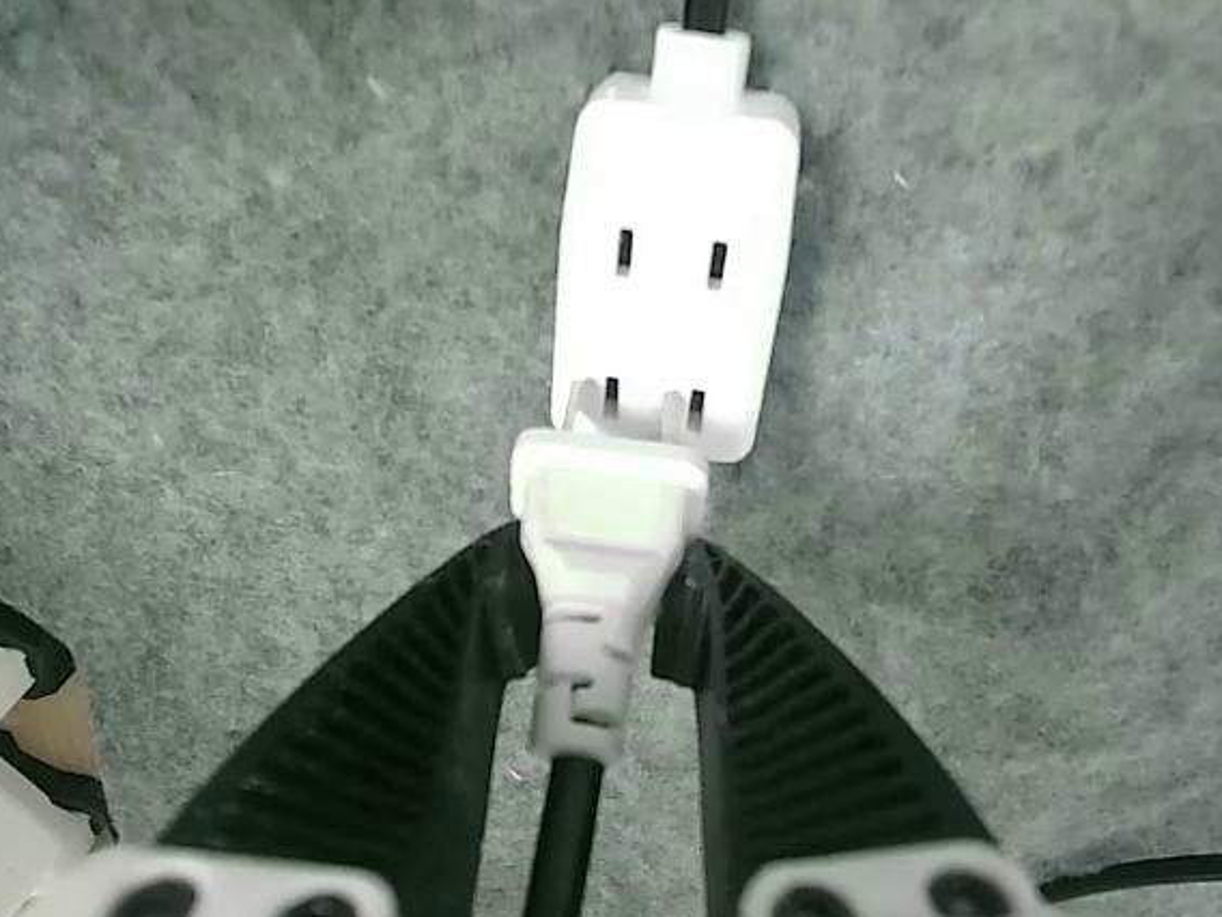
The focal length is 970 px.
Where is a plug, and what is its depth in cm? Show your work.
Pixel: (601, 524)
Edge pixels: (573, 754), (612, 443)
Size in pixels = √((612 − 573)² + (754 − 443)²) = 313 px
Physical size ≈ 3.8 cm
Depth = focal length × physical size ÷ size in pixels = 970 × 3.8 ÷ 313 = 11.8 cm
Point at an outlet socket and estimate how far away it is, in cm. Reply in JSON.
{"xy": [676, 250], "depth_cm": 12.6}
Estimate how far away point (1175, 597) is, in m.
0.166
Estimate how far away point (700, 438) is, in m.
0.139
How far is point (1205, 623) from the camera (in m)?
0.168
